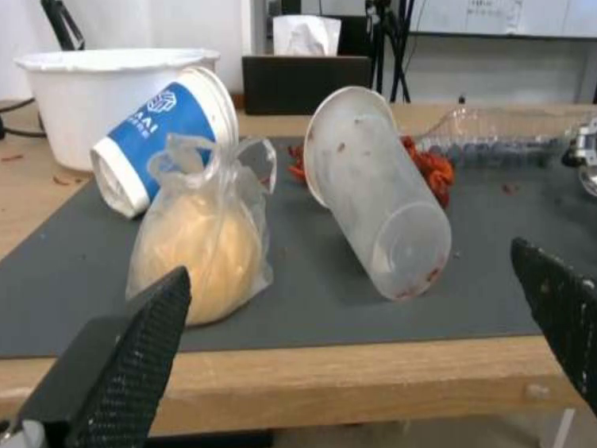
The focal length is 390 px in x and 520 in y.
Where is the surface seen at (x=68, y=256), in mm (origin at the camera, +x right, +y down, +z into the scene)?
(-178, 19, 306)

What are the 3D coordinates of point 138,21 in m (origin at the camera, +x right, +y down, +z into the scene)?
(-0.303, -0.287, 0.749)

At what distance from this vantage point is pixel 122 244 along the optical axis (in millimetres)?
321

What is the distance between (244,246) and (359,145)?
0.10 metres

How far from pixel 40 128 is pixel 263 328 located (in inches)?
21.68

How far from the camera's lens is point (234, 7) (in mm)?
727

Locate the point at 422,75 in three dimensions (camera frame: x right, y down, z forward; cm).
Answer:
(88.3, -78.8, 272.4)

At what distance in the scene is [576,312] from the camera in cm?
8.7

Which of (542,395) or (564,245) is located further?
(564,245)

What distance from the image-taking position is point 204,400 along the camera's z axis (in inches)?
7.80

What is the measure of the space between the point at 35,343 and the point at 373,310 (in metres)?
0.20

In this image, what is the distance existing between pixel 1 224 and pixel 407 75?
2694 millimetres

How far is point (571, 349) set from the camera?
8.9 centimetres

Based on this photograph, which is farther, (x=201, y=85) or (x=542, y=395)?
(x=201, y=85)

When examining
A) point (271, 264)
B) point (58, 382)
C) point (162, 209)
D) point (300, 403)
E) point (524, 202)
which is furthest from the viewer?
point (524, 202)

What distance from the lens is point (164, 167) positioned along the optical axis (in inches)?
9.13

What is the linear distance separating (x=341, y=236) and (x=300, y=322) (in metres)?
0.11

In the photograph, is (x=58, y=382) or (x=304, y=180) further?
(x=304, y=180)

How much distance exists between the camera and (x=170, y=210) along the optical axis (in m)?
0.23

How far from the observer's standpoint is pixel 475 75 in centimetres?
275.2

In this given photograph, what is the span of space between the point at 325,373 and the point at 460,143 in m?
0.35

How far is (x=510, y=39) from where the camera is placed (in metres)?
2.48

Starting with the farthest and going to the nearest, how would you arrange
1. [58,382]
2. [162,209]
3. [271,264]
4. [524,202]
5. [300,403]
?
[524,202]
[271,264]
[162,209]
[300,403]
[58,382]
